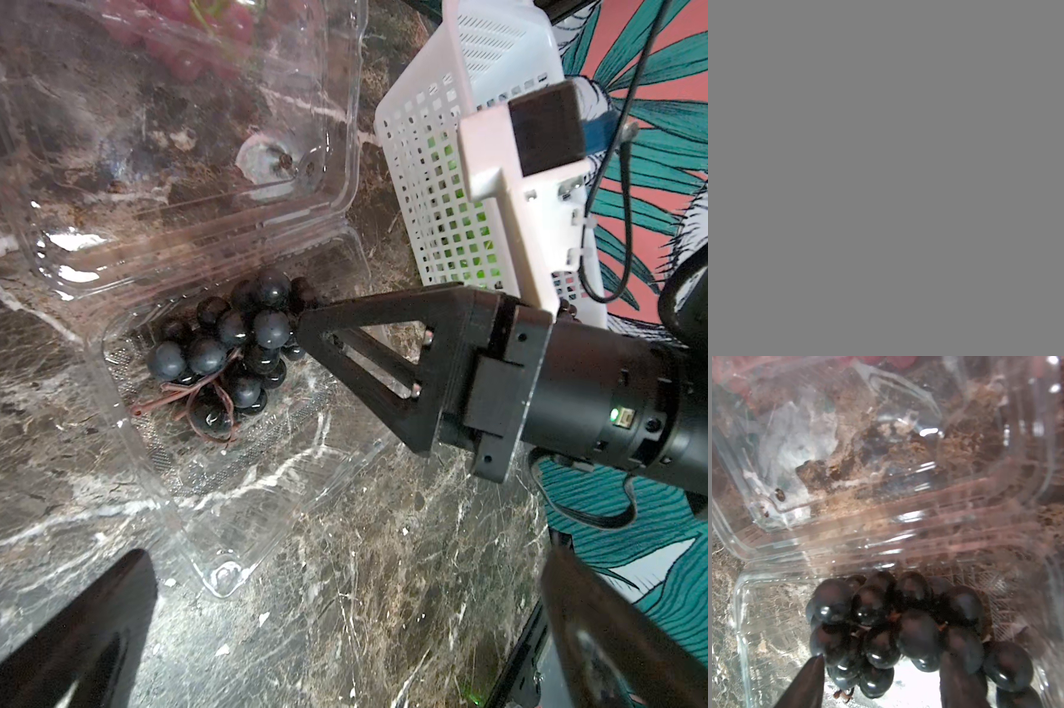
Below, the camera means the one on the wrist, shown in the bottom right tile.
Operator: Lateral offset, tool tip to the container near 747,644 in centimeters?
Robot: left 13.3
Operator: how far till the fingertips are even with the container near 747,644
Answer in centimeters. Just the number.
Robot: 10.4
